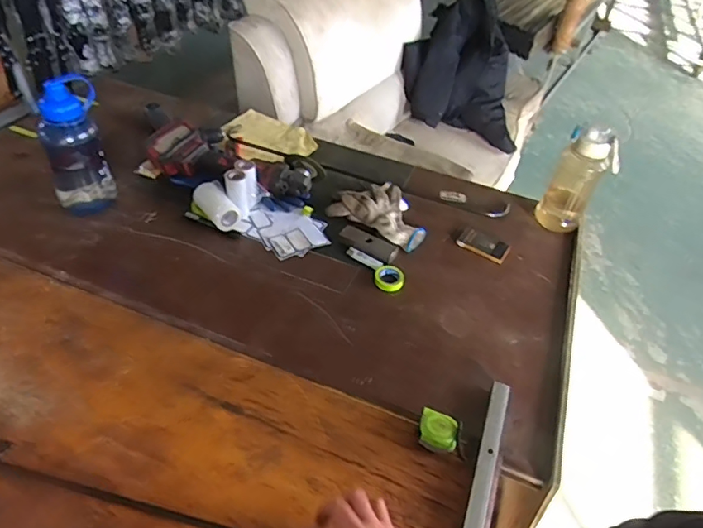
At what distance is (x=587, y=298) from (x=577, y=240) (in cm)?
104.2

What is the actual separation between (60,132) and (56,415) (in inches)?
21.53

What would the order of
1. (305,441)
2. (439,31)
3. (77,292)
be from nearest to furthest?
(305,441) → (77,292) → (439,31)

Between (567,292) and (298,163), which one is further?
(298,163)

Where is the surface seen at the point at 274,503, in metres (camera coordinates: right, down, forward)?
(-0.103, 0.322, 0.670)

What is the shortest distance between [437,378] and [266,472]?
30.4cm

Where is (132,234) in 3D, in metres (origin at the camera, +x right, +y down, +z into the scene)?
(-0.446, -0.060, 1.014)

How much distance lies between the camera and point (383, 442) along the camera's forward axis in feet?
2.42

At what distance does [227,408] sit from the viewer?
0.77 metres

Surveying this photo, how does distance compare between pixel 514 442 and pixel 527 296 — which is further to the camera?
pixel 527 296

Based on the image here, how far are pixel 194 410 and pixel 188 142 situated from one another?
2.082ft

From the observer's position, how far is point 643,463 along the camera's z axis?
1.55m

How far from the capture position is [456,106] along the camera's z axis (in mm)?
2168

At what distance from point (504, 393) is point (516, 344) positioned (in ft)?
0.48

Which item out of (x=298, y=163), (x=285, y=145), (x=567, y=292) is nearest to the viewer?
(x=567, y=292)

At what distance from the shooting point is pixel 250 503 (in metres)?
0.67

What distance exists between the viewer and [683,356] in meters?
1.82

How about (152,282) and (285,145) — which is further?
(285,145)

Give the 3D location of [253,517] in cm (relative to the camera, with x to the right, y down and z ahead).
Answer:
(-12.8, 33.2, 65.1)

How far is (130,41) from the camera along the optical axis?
7.218 ft

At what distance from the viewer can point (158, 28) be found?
7.583ft

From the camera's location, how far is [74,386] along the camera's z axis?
764mm

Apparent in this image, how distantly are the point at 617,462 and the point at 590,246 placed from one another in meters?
0.98
